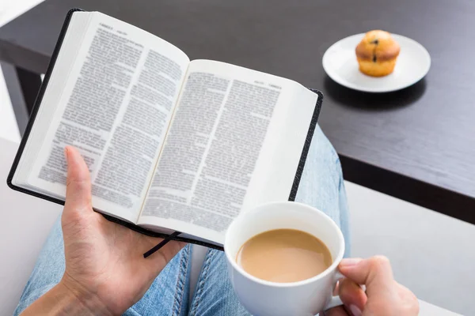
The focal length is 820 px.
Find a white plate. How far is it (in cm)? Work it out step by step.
Position in the image: (362, 82)
Edge pixels: (323, 65), (430, 65)
Span in pixels = 430 - 323 = 107 px
Actual span ≈ 14.6 cm
Distance = focal length * actual span / span in pixels = 820 * 14.6 / 107 = 111.9 cm
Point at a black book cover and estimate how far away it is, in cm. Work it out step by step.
Position in the image: (115, 220)
Edge pixels: (25, 129), (301, 174)
Span in pixels = sqrt((301 - 25)^2 + (174 - 129)^2) = 280 px
Actual span ≈ 29.8 cm
Distance = focal length * actual span / span in pixels = 820 * 29.8 / 280 = 87.3 cm
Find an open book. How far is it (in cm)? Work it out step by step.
Position in the image: (164, 130)
Edge pixels: (36, 104), (304, 159)
Span in pixels = sqrt((304 - 36)^2 + (159 - 104)^2) = 274 px
Actual span ≈ 29.1 cm
Distance = focal length * actual span / span in pixels = 820 * 29.1 / 274 = 87.1 cm
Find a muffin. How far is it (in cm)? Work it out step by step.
Position in the image: (377, 54)
Edge pixels: (372, 76), (381, 31)
Span in pixels = sqrt((381 - 372)^2 + (76 - 31)^2) = 46 px
Actual span ≈ 6.1 cm
Distance = focal length * actual span / span in pixels = 820 * 6.1 / 46 = 108.7 cm
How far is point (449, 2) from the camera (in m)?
1.25
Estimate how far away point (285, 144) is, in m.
0.87
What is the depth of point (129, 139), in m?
0.87
